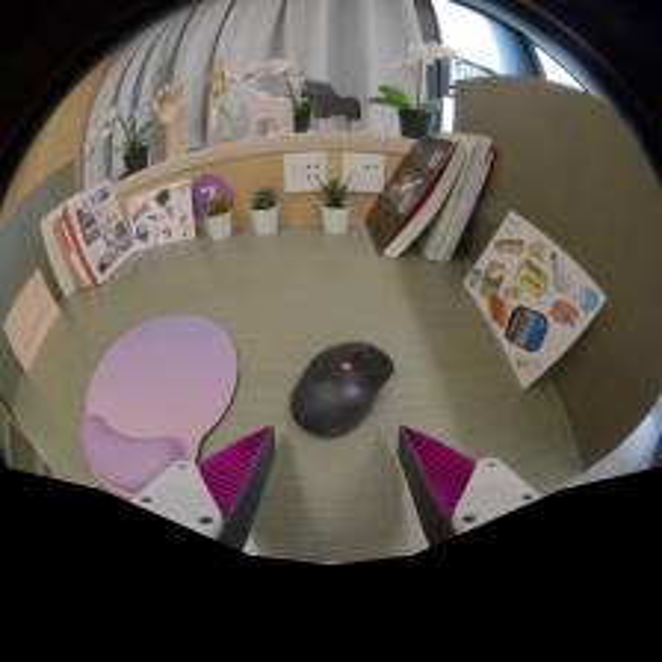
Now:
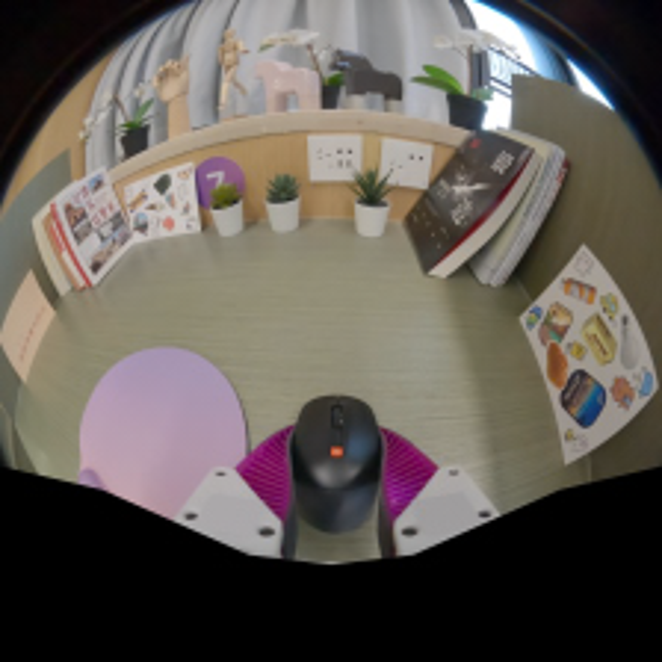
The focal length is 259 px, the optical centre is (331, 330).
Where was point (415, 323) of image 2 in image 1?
[369, 287]
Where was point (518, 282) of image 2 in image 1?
[464, 256]
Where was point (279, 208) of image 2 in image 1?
[261, 214]
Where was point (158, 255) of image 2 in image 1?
[159, 257]
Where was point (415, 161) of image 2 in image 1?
[370, 169]
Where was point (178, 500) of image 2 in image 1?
[177, 419]
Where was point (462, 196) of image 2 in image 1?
[406, 191]
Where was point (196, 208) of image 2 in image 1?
[192, 218]
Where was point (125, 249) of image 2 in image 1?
[128, 255]
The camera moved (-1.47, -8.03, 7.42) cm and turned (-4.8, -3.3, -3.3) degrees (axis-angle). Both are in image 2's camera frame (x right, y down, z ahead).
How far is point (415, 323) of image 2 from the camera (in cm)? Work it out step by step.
Same point in image 1: (369, 287)
Lens distortion: small
Without the rotation = (369, 287) rotated by (4.8, 3.3, 3.3) degrees = (388, 267)
Disparity in y = 267 - 323 = -56 px
Pixels from centre = 267 - 330 = -63 px
Depth = (focal length * move down - pixels from centre * move ahead) / disparity = (259 * (-8.03) - (-63) * 7.42) / (-56) = (-2079.77 - (-467.46)) / (-56) = -1612.31 / (-56) = 28.8 cm
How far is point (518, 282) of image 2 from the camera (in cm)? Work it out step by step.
Same point in image 1: (464, 256)
Lens distortion: too large to triangulate
Depth by eye ≈ 34.2 cm
